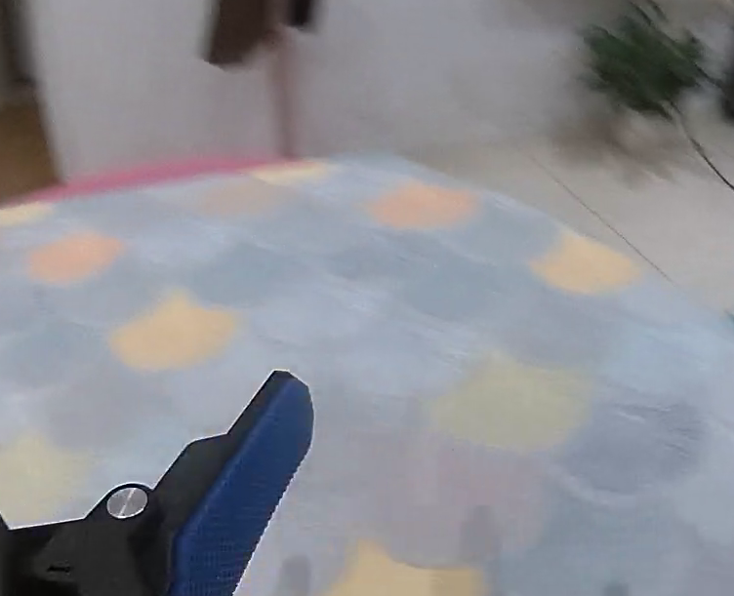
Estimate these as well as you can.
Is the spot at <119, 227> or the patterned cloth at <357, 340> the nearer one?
patterned cloth at <357, 340>

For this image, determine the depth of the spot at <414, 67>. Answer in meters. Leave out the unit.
1.732

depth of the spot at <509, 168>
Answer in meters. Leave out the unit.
1.844

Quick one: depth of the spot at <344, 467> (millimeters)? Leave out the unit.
199

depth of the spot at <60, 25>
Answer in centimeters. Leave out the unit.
138.6

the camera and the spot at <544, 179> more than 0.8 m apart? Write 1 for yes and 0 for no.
1

